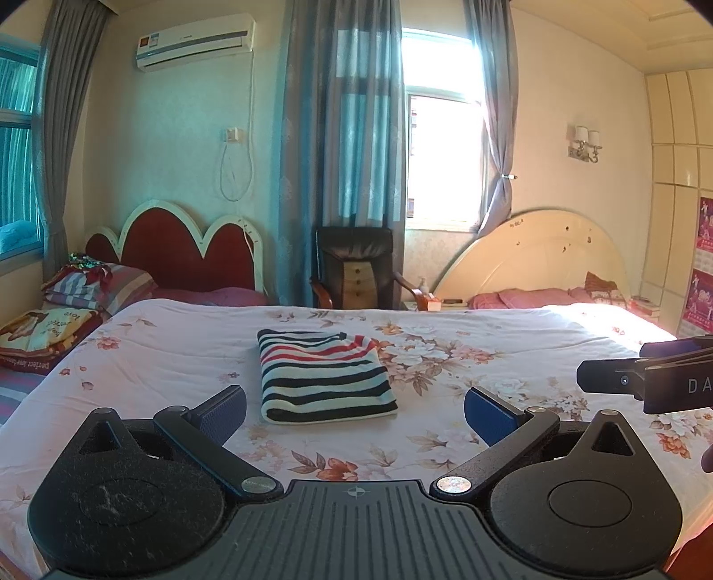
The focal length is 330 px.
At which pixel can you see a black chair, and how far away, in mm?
(356, 267), 1860 mm

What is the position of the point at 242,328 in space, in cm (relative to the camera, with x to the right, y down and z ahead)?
(-29.3, 4.9, 81.7)

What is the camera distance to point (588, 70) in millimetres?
1682

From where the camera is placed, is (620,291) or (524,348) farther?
(620,291)

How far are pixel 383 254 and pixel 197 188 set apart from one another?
1250 millimetres

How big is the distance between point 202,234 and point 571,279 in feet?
8.82

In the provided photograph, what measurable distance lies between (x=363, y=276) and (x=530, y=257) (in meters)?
1.26

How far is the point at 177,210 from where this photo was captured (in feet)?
6.01

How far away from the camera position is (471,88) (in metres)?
1.78

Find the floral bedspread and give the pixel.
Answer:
(468,357)

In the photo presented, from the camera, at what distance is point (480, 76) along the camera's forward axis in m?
1.69

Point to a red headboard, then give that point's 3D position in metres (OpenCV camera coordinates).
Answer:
(178, 249), at (-1.134, -0.375, 1.882)

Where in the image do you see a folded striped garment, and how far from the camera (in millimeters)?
[322, 377], 550 millimeters

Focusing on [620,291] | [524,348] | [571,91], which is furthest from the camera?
[620,291]

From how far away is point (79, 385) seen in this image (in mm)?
473

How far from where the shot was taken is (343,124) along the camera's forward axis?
5.762 ft

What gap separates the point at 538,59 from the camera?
1664mm

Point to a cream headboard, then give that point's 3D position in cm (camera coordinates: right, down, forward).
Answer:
(534, 258), at (128.5, -36.2, 217.4)

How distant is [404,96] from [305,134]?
643 millimetres

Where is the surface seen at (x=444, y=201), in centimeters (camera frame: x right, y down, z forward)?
(57.2, -70.4, 207.2)

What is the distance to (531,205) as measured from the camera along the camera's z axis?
2.05m
